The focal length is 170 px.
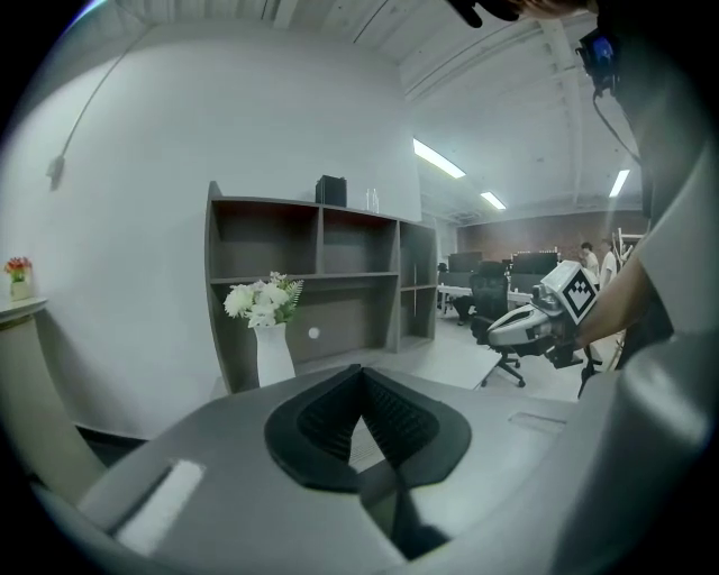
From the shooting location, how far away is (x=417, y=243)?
844mm

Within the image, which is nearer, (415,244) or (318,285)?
(318,285)

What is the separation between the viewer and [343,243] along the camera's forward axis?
65.4cm

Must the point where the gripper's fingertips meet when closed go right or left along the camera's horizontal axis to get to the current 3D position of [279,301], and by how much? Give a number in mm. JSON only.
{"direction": "left", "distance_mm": 180}

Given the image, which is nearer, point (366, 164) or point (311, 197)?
point (311, 197)

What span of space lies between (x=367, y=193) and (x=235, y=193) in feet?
1.800

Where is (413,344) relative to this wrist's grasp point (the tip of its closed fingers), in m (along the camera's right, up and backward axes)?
(0.261, -0.239, -0.665)

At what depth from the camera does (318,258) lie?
506 millimetres

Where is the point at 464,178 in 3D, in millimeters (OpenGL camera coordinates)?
(2190, 2206, -2828)

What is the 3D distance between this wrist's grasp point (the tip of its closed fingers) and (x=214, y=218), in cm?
52.9

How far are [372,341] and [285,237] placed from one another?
59.2cm

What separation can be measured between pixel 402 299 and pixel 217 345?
0.785m

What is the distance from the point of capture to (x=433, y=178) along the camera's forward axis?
2.990m

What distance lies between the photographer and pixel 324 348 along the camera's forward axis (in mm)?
669

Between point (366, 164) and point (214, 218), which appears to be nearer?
point (214, 218)

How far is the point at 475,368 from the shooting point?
510 millimetres

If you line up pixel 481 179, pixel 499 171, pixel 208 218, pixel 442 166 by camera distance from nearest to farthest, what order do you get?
pixel 208 218
pixel 442 166
pixel 499 171
pixel 481 179

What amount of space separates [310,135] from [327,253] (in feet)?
1.764

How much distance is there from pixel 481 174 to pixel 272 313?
4.142 metres

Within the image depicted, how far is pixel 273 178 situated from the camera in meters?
0.531

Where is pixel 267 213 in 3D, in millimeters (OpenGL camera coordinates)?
(-282, 219, -468)

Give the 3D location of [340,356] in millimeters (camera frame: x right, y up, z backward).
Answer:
(-75, -306, -680)

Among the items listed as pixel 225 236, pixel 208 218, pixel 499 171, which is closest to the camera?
pixel 208 218

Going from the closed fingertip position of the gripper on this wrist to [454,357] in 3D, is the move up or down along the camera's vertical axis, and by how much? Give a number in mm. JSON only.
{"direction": "down", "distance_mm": 251}

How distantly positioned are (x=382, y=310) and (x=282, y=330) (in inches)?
18.86

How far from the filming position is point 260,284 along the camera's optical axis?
0.349 metres

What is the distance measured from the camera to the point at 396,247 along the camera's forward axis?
0.660m
